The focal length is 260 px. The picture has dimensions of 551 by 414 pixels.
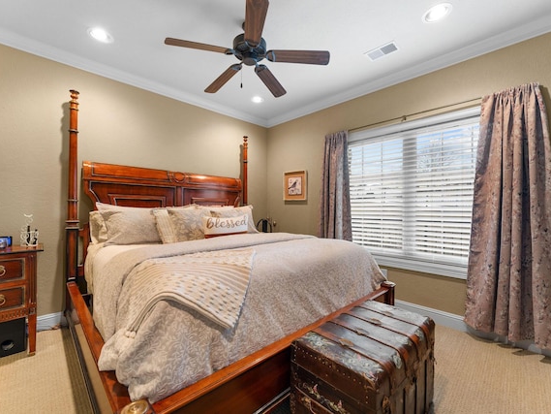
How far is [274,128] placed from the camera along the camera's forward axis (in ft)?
14.8

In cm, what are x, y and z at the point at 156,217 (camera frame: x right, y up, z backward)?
(-122, -11, -264)

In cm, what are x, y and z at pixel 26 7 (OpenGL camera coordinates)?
(-196, 157, -203)

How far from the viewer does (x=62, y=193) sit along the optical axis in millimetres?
2645

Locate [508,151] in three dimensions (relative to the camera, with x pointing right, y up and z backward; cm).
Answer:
(199, 47, -223)

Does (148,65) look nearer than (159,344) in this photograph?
No

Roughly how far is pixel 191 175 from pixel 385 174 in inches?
99.5

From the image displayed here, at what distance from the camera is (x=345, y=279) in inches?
77.4

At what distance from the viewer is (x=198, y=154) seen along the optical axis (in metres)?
3.71

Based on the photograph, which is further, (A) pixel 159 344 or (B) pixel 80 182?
(B) pixel 80 182

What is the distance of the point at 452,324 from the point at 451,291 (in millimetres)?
323

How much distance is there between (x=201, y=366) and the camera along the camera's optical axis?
1108mm

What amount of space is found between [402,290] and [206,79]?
11.2 ft

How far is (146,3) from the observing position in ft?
6.55

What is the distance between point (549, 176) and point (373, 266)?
4.99 feet

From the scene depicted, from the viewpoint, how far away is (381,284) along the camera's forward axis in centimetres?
235

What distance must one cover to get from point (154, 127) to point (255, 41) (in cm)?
206

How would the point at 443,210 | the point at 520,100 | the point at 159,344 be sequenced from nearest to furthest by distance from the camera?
the point at 159,344 < the point at 520,100 < the point at 443,210

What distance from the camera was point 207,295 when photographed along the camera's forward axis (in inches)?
46.1

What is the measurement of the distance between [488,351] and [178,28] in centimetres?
386

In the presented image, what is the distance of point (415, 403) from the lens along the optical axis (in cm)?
140

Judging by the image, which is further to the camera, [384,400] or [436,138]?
[436,138]

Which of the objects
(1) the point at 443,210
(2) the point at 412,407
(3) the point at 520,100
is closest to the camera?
(2) the point at 412,407
